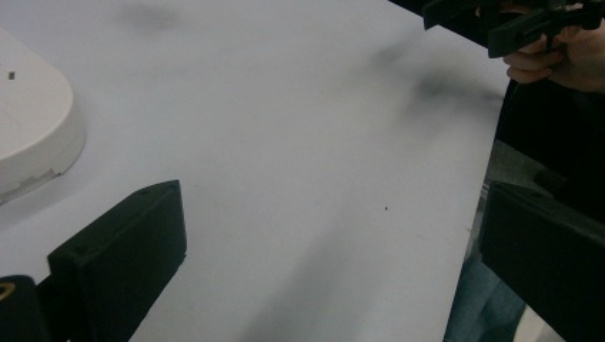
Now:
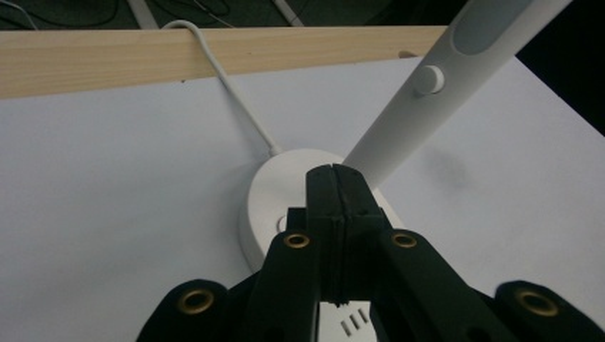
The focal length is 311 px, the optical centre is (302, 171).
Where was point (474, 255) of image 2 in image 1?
[169, 73]
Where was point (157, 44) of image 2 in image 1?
out of view
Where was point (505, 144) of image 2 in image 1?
out of view
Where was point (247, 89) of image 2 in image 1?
out of view
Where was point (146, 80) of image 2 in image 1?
out of view
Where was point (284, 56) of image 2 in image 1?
out of view
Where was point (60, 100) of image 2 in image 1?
out of view
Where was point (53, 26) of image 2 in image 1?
out of view
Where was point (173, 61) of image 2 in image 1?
out of view
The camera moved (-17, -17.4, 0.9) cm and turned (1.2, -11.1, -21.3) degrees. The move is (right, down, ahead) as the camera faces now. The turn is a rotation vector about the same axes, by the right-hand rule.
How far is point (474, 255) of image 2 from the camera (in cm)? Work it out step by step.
Match in image 1: (169, 73)
Lens distortion: small
Corrected for the turn = (169, 73) rotated by (-1.2, 11.1, 21.3) degrees = (275, 56)
Shift in x = 275 - 474 = -199 px
Pixels from centre = 275 - 302 = -27 px
Depth = (focal length * move right - pixels from centre * move ahead) / shift = (311 * (-17) - (-27) * 0.9) / (-199) = (-5287 - (-24.3)) / (-199) = -5262.7 / (-199) = 26.4 cm
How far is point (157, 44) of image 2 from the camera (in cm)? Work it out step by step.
Match in image 1: out of view, so can't triangulate
Depth by eye ~ 30.0 cm
